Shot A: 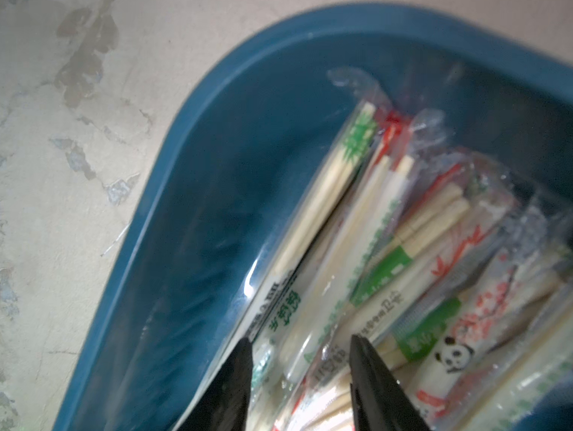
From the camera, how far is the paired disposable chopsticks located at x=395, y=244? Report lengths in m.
0.094
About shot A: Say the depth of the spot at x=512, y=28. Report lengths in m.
0.092
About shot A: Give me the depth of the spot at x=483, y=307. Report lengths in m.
0.079
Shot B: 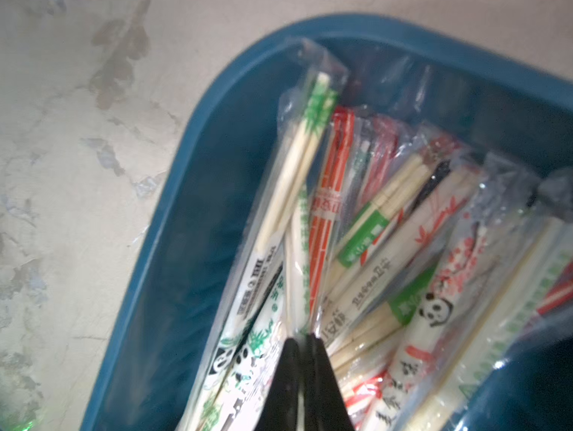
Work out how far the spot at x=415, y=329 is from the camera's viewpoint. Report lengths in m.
0.099
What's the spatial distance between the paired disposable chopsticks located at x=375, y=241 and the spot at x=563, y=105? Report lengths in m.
0.070
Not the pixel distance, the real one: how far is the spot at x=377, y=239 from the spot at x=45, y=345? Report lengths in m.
0.275
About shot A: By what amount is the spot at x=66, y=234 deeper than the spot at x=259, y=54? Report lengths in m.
0.112
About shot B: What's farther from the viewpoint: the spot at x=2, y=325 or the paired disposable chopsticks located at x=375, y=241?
spot at x=2, y=325
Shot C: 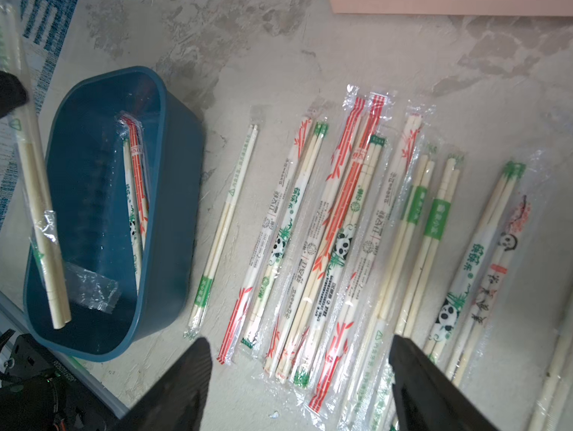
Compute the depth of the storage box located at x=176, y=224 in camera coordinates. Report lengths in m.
0.244
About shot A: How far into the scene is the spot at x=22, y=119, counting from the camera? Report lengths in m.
0.182
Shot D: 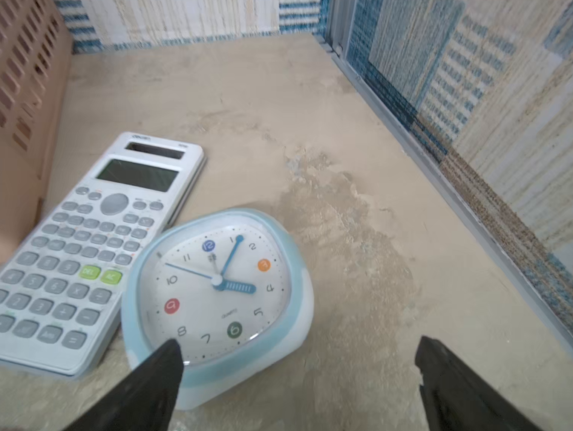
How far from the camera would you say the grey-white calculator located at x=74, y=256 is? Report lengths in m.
0.174
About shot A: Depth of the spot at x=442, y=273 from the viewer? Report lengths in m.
0.087
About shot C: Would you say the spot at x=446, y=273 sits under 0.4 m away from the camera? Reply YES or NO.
YES
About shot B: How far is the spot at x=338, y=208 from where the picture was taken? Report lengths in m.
0.109
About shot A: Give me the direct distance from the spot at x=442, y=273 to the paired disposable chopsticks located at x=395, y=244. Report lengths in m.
0.018
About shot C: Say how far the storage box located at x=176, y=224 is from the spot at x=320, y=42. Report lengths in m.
0.216
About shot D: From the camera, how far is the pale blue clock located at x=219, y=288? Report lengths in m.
0.148
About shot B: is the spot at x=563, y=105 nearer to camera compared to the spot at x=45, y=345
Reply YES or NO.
YES
